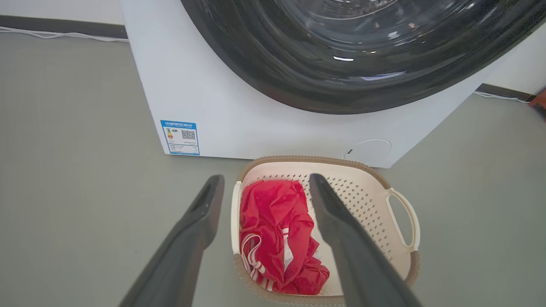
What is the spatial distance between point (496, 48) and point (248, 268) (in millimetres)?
493

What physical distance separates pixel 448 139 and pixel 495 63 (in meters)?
0.536

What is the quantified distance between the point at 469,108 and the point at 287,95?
1.036 m

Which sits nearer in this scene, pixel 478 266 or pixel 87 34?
pixel 478 266

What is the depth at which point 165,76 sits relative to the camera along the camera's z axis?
0.336 meters

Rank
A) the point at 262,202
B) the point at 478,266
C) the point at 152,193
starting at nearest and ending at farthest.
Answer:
1. the point at 262,202
2. the point at 152,193
3. the point at 478,266

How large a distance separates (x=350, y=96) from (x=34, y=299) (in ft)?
2.043

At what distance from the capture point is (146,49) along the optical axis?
11.76 inches

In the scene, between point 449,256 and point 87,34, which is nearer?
point 449,256

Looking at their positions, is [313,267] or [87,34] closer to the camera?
[313,267]

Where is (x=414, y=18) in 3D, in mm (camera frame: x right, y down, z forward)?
(203, -194, 300)

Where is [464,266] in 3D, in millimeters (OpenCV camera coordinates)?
(472, 280, 520)

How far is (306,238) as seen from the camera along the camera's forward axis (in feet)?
1.308

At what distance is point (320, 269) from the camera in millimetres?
390

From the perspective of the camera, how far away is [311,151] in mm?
523

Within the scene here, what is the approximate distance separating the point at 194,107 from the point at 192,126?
0.051 m

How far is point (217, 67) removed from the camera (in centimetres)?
32.6

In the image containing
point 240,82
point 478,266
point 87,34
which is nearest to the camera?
point 240,82

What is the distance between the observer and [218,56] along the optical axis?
1.019 ft

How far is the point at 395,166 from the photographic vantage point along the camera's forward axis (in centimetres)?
66.8

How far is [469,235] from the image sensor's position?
57.3 centimetres

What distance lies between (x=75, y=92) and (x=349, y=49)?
0.741 metres

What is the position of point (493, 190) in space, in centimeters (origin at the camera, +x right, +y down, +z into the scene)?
(72.0, 12.2, 68.4)
